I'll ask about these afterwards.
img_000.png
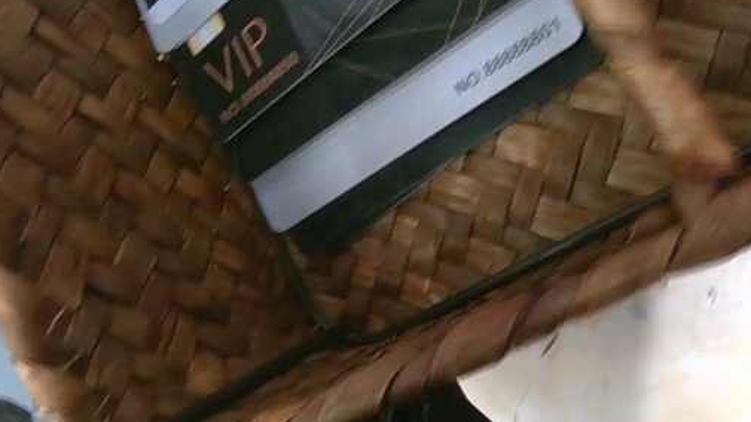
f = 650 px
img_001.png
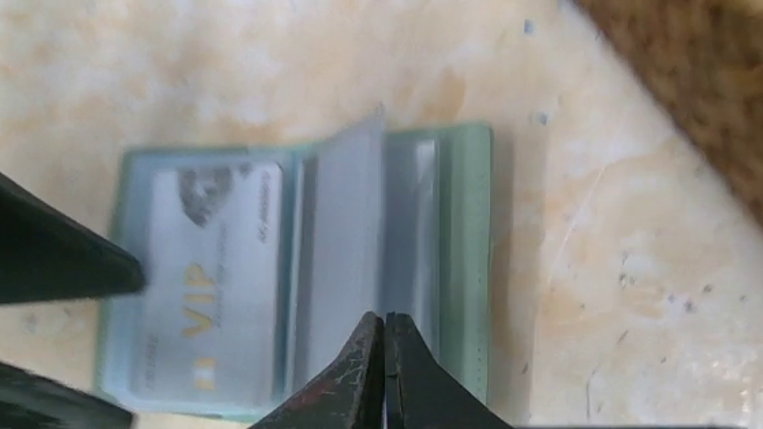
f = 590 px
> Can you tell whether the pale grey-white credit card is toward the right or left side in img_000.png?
Right.
